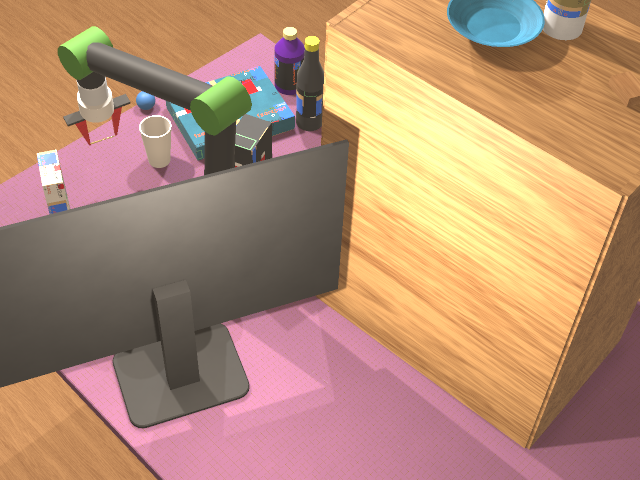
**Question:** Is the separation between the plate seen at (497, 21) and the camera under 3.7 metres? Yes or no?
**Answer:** Yes.

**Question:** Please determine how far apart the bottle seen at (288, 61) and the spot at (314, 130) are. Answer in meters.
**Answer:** About 0.16 metres.

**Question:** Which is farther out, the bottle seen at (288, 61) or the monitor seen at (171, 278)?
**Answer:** The bottle.

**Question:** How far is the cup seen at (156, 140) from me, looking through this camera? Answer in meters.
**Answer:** About 2.12 metres.

